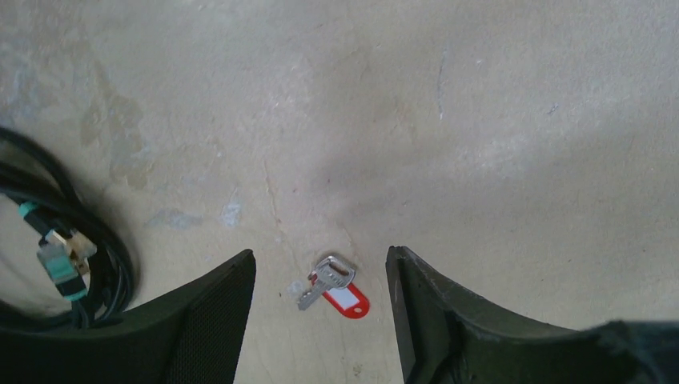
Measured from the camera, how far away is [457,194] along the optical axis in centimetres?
19.7

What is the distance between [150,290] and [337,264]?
0.144 m

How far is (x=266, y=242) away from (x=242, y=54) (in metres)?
0.114

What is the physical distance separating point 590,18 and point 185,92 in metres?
0.204

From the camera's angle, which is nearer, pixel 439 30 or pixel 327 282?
pixel 439 30

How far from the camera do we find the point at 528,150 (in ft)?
0.599

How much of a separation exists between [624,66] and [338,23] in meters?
0.138

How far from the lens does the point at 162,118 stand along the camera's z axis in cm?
19.6

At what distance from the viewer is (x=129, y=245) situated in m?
0.237

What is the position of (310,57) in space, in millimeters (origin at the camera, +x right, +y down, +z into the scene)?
(-18, -70, 174)

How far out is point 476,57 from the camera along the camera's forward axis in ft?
0.547

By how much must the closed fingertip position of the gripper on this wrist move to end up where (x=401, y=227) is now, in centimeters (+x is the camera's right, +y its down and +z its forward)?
(4.2, -0.4, 6.1)

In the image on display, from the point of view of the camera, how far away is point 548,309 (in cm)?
22.4

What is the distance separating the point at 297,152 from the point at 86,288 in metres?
0.175

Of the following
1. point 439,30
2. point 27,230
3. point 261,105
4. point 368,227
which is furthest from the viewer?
point 27,230

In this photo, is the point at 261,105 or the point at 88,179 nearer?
the point at 261,105

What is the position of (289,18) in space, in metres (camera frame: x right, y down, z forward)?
(-0.027, -0.087, 0.168)

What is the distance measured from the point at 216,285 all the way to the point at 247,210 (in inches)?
4.73

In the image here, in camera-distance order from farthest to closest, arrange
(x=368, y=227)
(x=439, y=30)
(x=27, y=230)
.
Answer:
(x=27, y=230) > (x=368, y=227) > (x=439, y=30)

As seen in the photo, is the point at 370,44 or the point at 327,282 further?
the point at 327,282

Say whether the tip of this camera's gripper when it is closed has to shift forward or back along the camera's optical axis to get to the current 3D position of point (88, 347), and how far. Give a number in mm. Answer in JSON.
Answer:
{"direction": "back", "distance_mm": 99}

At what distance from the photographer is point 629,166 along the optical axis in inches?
7.11

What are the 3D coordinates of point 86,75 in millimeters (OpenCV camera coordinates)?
(-144, -67, 190)

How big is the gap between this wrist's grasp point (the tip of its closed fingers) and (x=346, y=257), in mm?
76

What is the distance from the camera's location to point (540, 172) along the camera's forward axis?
187mm

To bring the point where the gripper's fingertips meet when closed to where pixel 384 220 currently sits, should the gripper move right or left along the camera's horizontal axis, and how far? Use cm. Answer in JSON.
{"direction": "right", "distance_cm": 3.2}

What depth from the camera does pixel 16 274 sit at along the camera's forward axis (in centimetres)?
25.8
